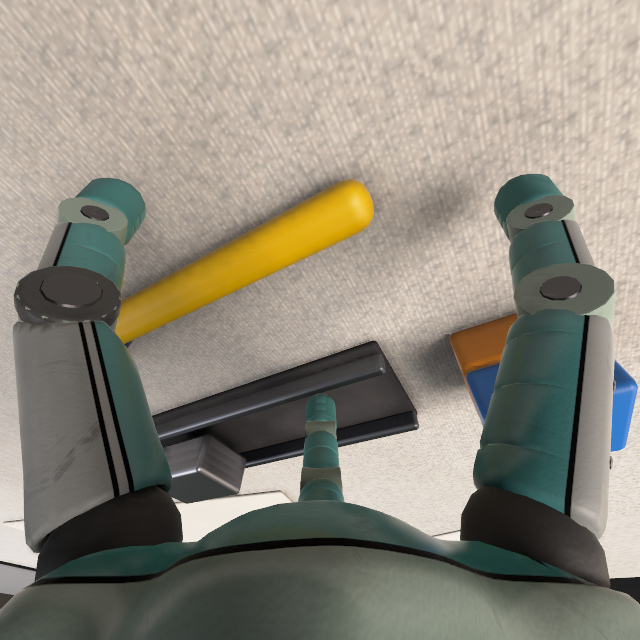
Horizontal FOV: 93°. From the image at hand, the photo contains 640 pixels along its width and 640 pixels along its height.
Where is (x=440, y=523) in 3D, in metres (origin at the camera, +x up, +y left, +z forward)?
(-0.277, -0.164, 0.409)

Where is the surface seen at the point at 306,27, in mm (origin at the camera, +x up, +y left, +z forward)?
(97, 4, 99)

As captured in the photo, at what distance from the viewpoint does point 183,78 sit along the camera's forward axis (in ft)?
0.358

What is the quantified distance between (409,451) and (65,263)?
291 mm

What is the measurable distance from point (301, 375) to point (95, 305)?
5.95 inches

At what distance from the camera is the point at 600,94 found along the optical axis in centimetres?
10.8

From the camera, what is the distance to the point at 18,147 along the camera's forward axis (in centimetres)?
12.6

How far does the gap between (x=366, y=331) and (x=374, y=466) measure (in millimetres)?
187

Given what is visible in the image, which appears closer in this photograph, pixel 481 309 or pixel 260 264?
pixel 260 264

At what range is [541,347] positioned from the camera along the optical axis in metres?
0.059

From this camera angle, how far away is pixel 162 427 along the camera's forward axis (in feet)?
0.802

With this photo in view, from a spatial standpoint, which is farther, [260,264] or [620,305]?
[620,305]

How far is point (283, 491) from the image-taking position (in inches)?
13.99

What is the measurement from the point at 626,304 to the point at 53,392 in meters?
0.245

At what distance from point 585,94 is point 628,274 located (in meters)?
0.097

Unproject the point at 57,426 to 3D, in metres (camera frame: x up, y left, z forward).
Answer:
(-0.017, 0.042, 0.049)

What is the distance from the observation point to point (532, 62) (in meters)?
0.103

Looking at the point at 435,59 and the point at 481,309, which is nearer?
the point at 435,59

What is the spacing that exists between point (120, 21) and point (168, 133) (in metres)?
0.032

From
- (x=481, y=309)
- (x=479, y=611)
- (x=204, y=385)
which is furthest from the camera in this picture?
(x=204, y=385)

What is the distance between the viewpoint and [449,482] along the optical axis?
1.062 ft

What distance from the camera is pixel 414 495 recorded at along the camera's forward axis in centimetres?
35.0

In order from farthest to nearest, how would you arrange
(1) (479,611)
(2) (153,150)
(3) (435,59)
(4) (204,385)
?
(4) (204,385) > (2) (153,150) > (3) (435,59) > (1) (479,611)
